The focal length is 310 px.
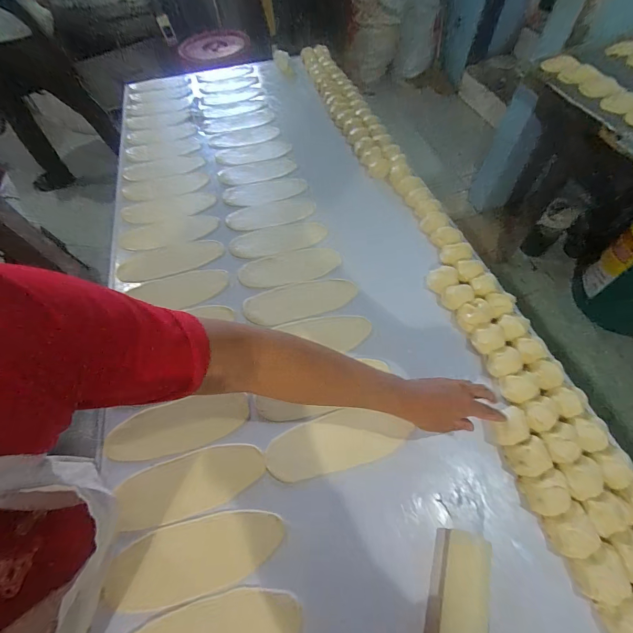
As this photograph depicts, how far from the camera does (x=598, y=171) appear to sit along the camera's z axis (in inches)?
54.29

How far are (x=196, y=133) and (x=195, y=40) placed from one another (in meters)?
1.601

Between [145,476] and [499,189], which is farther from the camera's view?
[499,189]

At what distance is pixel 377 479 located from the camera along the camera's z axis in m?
0.466

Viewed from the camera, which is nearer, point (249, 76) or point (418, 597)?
point (418, 597)

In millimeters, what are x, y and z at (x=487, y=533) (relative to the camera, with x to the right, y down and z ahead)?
(242, 306, 437)

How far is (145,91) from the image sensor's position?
3.836ft

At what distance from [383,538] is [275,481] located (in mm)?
174

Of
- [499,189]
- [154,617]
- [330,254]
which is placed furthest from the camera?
[499,189]

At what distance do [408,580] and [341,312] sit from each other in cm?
42.2

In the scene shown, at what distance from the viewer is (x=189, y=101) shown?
44.80 inches

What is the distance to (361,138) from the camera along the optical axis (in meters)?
0.899

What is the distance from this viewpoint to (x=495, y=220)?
187.0 cm

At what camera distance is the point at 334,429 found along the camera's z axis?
1.665 feet

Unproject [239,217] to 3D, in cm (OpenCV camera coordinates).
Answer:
(-19.6, -25.1, 78.5)

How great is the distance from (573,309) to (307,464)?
175.8 centimetres

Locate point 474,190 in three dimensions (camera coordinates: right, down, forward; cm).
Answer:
(101.5, -80.9, 199.2)

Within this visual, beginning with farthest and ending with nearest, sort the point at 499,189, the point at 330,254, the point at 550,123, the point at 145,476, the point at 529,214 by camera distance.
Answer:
the point at 499,189, the point at 529,214, the point at 550,123, the point at 330,254, the point at 145,476

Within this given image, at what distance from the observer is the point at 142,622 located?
15.41 inches

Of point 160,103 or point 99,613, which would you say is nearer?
point 99,613

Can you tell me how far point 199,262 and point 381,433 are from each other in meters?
0.526

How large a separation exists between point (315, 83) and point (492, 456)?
126.0 cm

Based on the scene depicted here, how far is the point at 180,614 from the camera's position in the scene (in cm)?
39.3
